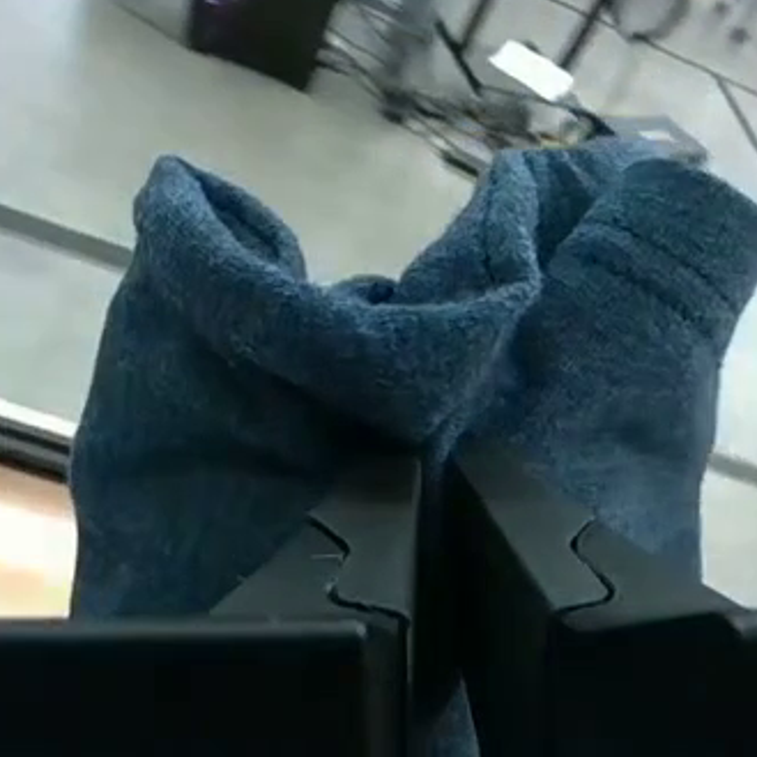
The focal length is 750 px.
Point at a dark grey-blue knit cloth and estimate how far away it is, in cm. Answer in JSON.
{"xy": [422, 343], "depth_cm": 9.7}
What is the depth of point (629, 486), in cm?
12.4
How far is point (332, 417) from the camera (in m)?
0.104
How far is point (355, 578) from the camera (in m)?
0.063
